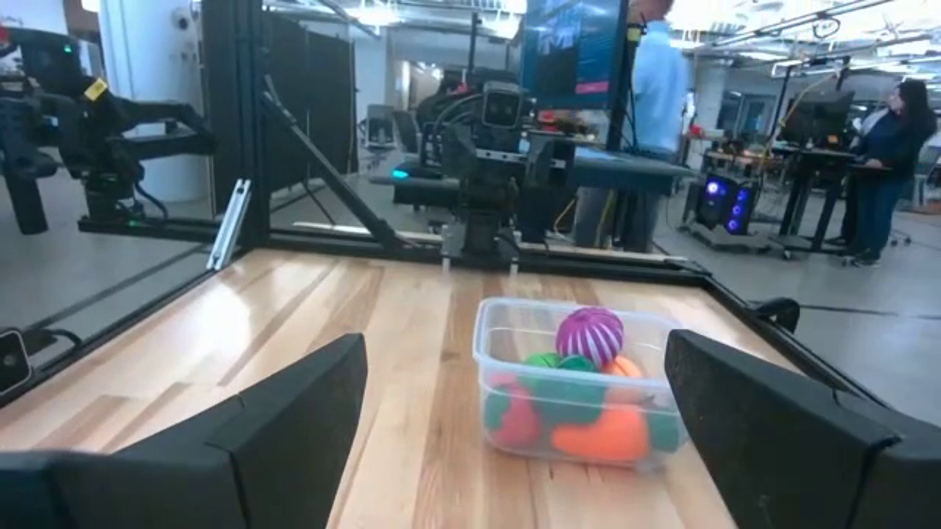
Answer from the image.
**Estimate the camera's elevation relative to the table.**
25.4 cm

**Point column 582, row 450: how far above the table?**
1.8 cm

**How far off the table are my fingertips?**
20.0 cm

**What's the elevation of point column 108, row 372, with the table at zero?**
0.0 cm

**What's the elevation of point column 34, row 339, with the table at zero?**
3.7 cm

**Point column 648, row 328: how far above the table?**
7.6 cm

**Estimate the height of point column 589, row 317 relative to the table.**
9.4 cm

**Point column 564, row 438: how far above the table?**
2.6 cm

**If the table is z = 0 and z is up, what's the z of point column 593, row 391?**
7.4 cm

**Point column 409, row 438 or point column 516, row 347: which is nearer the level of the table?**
point column 409, row 438

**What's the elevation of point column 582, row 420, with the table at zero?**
4.5 cm

